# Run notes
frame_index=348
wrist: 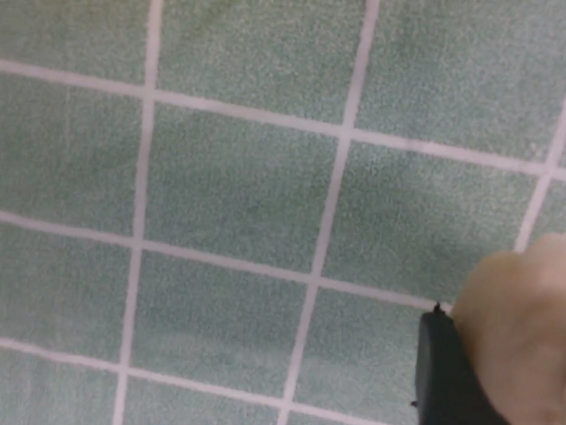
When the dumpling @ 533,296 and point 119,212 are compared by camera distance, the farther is point 119,212.
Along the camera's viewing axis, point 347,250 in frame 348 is 14 centimetres out.
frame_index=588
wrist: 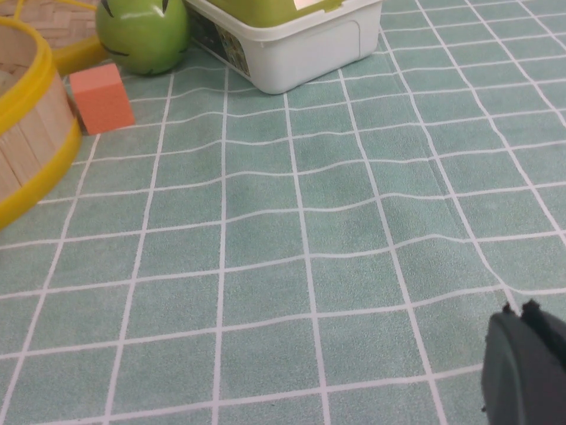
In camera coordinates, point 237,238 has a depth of 31 centimetres.
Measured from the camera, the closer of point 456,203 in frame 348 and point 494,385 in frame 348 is point 494,385 in frame 348.
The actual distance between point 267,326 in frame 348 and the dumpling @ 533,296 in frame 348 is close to 7 centimetres.
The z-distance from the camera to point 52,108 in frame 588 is 37 centimetres.
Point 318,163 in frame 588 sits 36 centimetres from the camera.
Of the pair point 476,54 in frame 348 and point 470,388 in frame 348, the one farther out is point 476,54 in frame 348.
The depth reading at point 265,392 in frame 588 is 24 centimetres.
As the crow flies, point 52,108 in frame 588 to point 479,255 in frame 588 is 29 centimetres.
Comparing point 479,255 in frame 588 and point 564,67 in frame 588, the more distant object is point 564,67 in frame 588.
